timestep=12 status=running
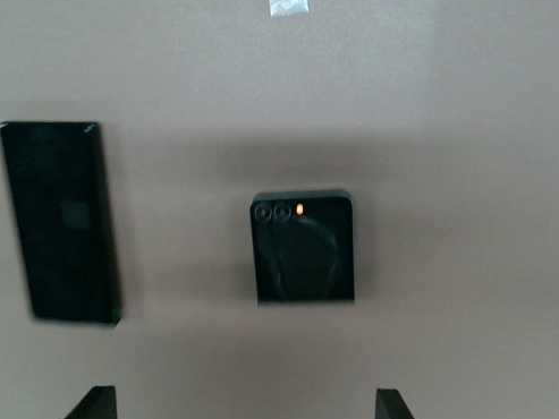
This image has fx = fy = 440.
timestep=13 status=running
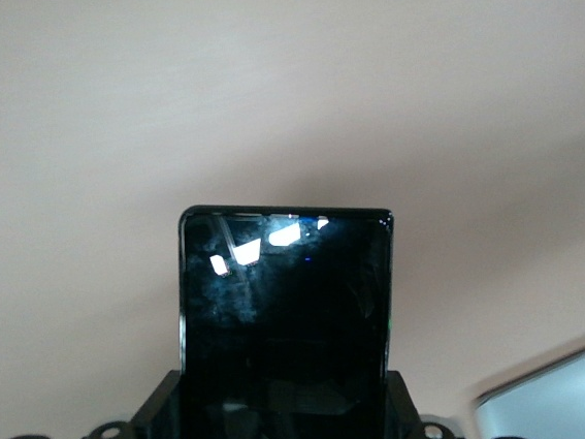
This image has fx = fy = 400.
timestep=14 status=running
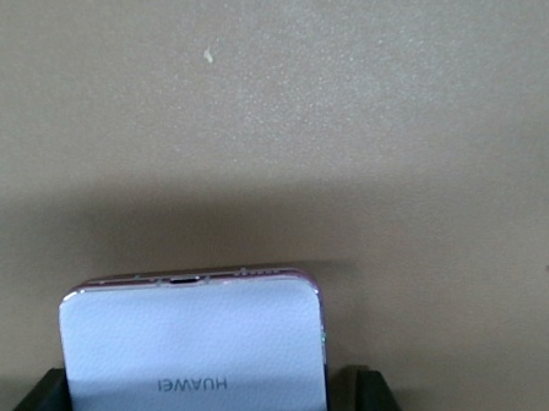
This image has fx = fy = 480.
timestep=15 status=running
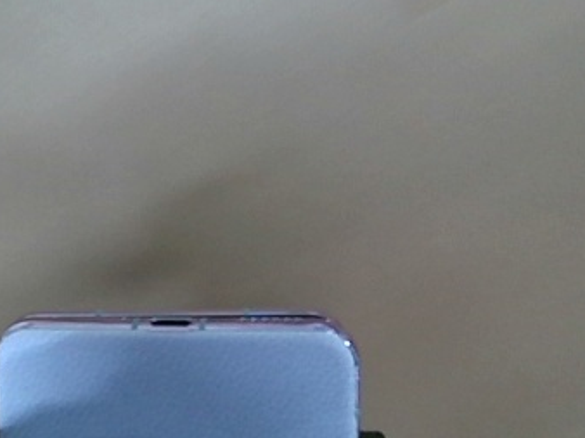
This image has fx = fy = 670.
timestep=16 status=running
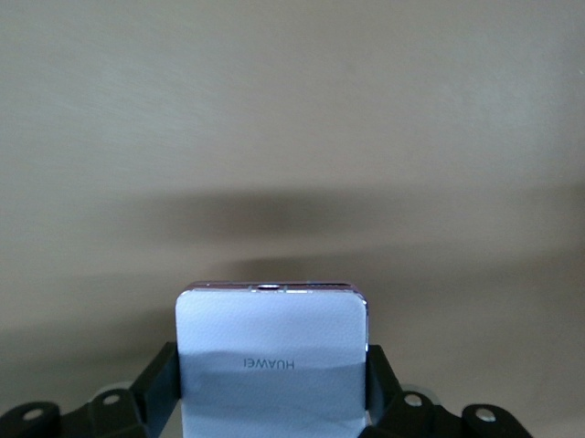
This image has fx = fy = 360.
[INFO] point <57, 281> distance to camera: 0.202 meters
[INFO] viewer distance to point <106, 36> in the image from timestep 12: 0.290 meters
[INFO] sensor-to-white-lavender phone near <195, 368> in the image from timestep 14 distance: 0.126 meters
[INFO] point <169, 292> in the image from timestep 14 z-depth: 0.124 meters
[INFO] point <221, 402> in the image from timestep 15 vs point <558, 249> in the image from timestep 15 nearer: point <221, 402> in the image from timestep 15
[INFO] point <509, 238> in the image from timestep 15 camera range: 0.363 meters
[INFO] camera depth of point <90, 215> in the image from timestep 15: 0.322 meters
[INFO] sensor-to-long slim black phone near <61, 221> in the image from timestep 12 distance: 0.321 meters
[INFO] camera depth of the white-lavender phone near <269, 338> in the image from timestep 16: 0.139 meters
